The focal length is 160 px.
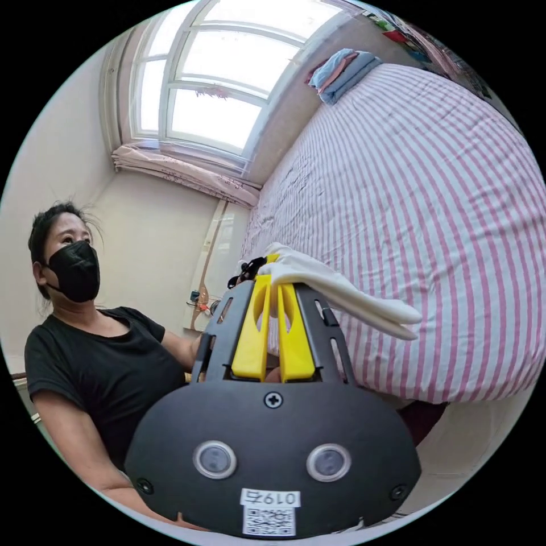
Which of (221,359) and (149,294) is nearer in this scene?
(221,359)

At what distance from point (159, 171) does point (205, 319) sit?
1.991 metres

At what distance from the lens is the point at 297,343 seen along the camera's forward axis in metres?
0.070

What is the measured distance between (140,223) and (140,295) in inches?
33.52

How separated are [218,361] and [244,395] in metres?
0.022

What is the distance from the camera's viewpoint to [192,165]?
145.5cm

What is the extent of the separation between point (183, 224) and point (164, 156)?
105.2 cm

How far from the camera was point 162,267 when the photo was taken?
1.589m

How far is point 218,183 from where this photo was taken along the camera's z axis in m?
1.676

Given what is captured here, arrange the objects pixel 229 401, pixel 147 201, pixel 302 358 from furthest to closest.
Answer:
1. pixel 147 201
2. pixel 302 358
3. pixel 229 401

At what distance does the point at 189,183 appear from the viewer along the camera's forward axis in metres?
1.642

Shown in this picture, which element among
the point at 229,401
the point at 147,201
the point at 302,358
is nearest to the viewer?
the point at 229,401

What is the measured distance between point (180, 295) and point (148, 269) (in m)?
0.502

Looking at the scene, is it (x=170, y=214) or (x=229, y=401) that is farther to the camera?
(x=170, y=214)

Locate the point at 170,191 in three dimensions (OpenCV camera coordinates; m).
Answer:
(-1.356, -1.098, 1.630)

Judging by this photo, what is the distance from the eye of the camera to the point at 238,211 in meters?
1.986

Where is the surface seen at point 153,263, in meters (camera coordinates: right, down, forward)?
(-1.413, -0.150, 1.533)

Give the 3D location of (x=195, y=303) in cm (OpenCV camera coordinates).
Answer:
(-89.5, 30.9, 166.1)

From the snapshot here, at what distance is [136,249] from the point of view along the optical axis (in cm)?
141.8

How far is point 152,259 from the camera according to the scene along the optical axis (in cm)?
153.0

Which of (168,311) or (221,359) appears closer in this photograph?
(221,359)

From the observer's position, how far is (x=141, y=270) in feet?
4.768

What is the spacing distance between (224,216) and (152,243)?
0.958m
